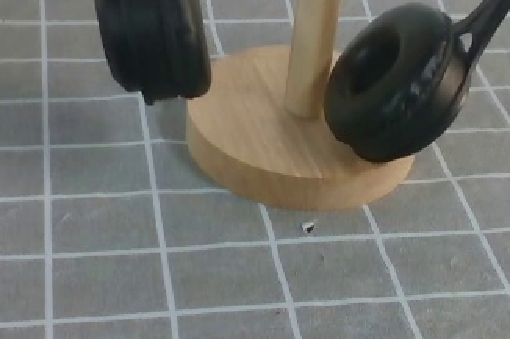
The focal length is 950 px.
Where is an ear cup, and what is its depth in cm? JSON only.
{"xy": [396, 82], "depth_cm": 43.4}
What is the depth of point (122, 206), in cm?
46.8
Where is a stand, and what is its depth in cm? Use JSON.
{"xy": [260, 138], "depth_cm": 48.5}
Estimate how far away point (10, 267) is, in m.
0.432
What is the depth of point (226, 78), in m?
0.526
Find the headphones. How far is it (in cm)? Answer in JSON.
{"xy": [149, 16], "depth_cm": 41.7}
